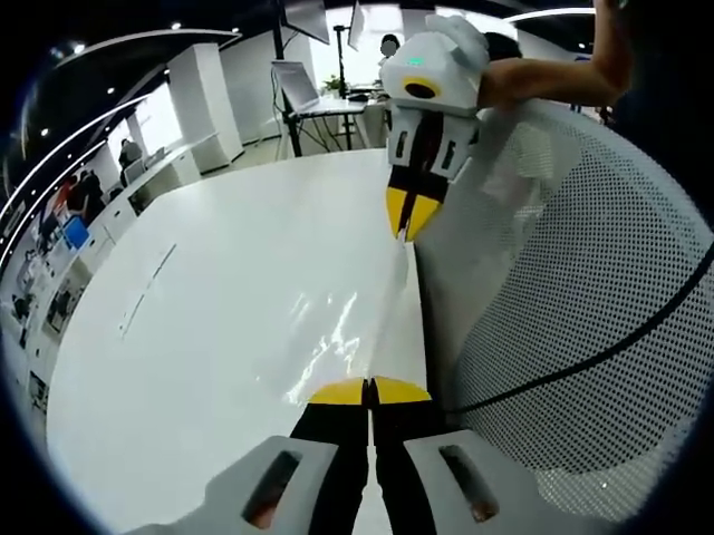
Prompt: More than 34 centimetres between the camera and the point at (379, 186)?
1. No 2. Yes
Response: 2

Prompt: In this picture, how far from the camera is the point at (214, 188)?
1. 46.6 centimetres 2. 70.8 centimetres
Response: 2

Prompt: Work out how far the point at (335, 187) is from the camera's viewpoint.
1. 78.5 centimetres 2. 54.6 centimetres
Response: 2

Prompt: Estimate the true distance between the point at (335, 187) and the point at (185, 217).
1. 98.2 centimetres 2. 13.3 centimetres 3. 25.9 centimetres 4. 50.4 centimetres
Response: 4

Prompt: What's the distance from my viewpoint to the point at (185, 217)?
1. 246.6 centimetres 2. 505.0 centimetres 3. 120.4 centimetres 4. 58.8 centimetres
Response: 4

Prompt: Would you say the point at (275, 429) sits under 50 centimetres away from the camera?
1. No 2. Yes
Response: 2

